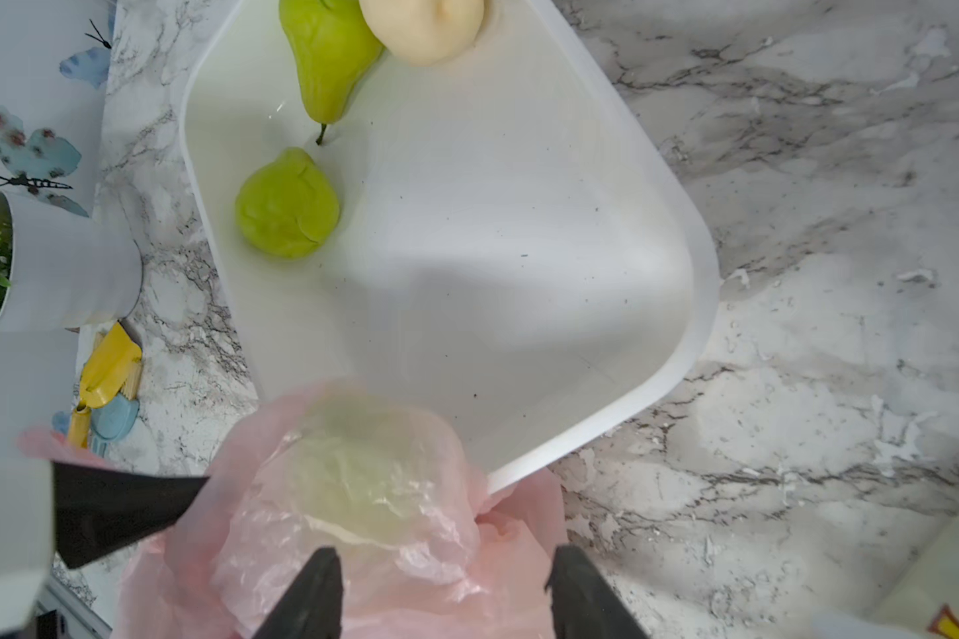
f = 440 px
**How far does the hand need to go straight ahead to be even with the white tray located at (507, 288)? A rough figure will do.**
approx. 19 centimetres

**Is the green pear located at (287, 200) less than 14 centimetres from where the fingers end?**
no

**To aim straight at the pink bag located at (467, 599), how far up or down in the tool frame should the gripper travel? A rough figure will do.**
5 centimetres down

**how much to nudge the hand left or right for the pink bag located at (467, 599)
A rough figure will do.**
1 centimetre to the right

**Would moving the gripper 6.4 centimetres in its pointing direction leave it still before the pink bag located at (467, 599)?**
no

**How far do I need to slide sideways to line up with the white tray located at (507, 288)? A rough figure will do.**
4 centimetres to the right

